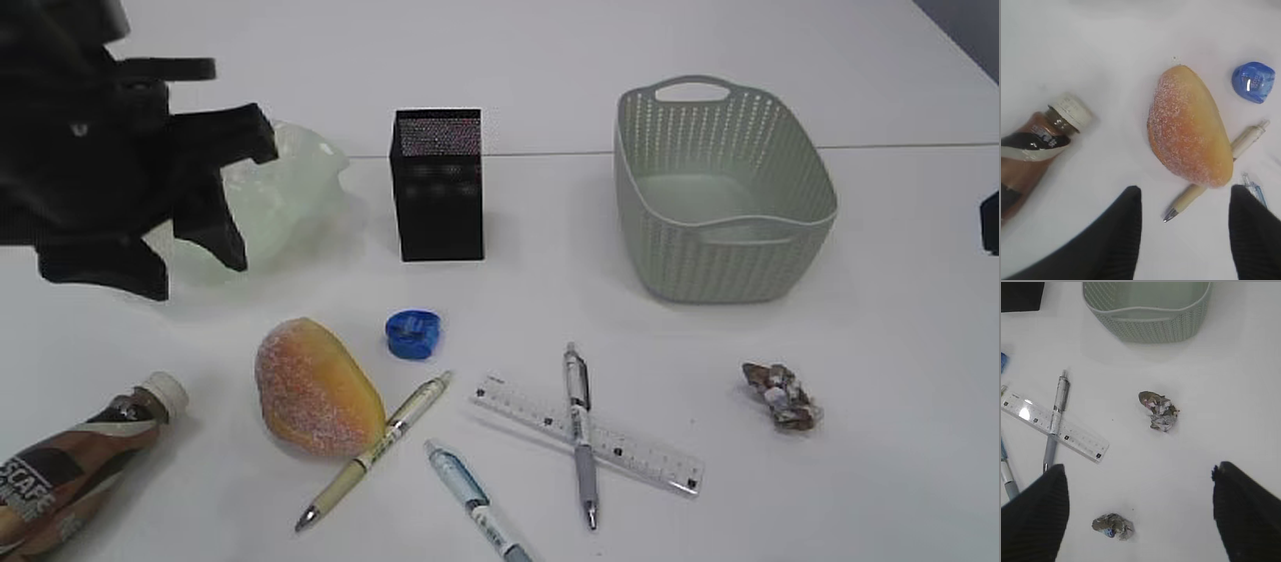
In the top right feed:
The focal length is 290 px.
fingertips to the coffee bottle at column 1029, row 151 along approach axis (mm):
88
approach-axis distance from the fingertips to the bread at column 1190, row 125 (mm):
106
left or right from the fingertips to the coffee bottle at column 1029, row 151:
left
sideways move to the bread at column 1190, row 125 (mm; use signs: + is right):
4
